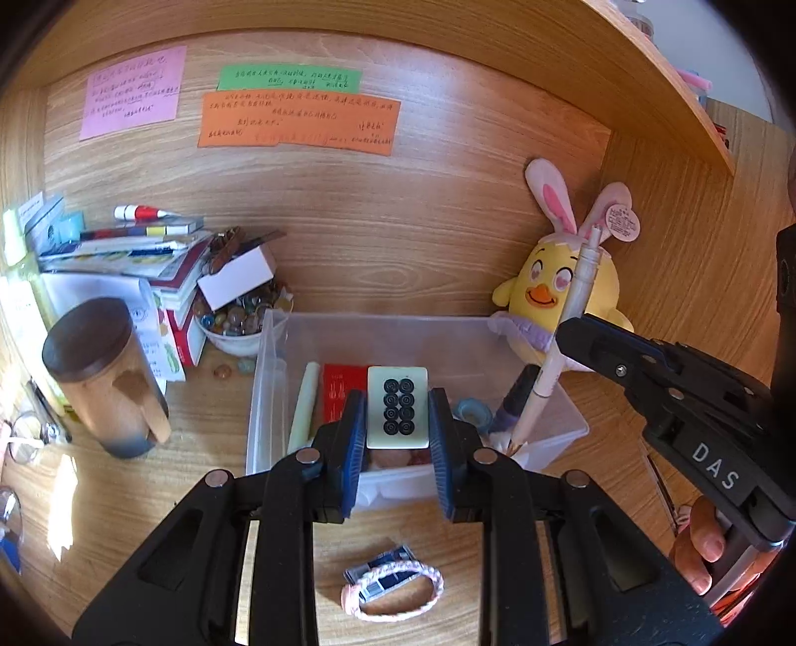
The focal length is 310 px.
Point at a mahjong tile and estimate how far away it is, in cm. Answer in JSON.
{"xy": [398, 407], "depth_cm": 12.3}
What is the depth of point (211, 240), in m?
0.274
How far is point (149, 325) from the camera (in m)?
0.200
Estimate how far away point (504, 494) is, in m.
0.064
